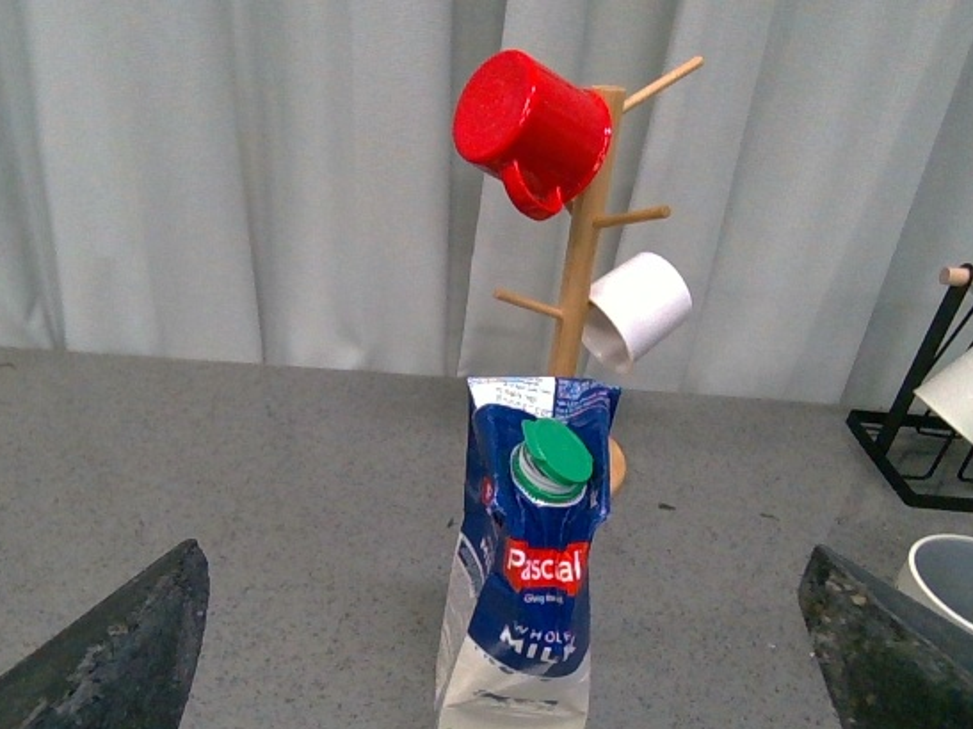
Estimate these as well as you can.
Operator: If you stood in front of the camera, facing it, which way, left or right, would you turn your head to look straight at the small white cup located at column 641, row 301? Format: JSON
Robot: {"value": "left"}
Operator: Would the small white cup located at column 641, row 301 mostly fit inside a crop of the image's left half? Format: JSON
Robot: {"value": "no"}
